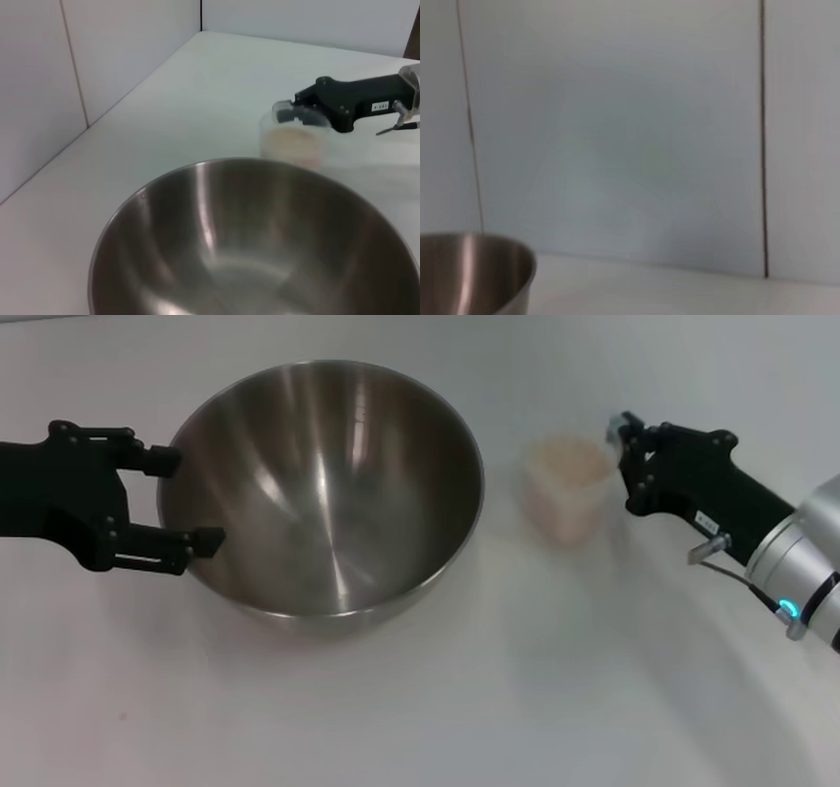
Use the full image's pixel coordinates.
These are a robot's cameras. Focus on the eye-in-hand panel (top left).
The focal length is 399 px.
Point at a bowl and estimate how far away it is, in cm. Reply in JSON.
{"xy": [255, 249], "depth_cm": 38.7}
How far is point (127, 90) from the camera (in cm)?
63.5
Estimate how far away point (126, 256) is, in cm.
32.6
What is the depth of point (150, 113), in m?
0.593
